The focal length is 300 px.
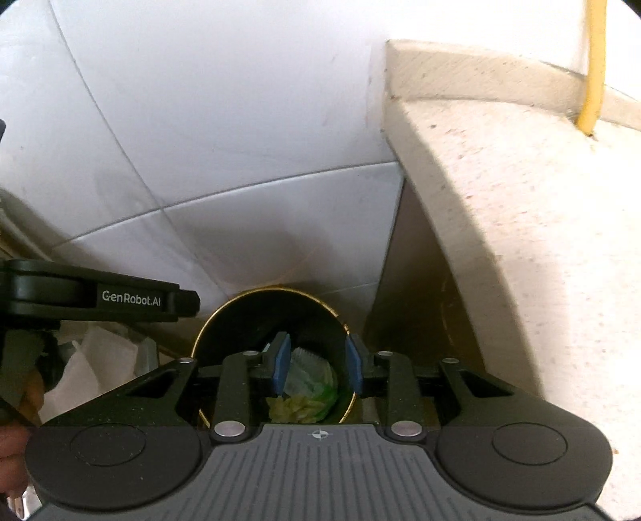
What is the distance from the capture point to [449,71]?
15.6 centimetres

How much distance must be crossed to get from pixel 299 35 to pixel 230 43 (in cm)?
4.2

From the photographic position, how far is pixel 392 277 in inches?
14.60

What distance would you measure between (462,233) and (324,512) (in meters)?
0.134

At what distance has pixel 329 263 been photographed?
0.381 meters

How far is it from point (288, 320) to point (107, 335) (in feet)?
1.012

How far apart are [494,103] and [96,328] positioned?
60.5 cm

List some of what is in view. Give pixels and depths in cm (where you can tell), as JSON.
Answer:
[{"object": "yellow cable", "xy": [593, 64]}, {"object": "pale stone ledge", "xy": [521, 221], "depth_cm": 12.1}]

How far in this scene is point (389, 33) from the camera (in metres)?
0.143

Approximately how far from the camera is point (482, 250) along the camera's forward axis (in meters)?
0.119

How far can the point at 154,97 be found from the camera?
15.3cm

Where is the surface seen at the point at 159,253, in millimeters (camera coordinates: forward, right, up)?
(300, -177, 20)

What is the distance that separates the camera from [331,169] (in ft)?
0.807

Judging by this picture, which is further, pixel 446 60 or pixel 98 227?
pixel 98 227

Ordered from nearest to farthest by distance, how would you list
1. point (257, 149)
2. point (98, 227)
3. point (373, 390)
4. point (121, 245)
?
1. point (373, 390)
2. point (257, 149)
3. point (98, 227)
4. point (121, 245)

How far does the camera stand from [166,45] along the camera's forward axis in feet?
0.407

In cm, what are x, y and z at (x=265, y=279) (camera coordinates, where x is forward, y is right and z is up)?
(38.9, -7.0, -1.0)

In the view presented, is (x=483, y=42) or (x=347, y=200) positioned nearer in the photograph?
(x=483, y=42)
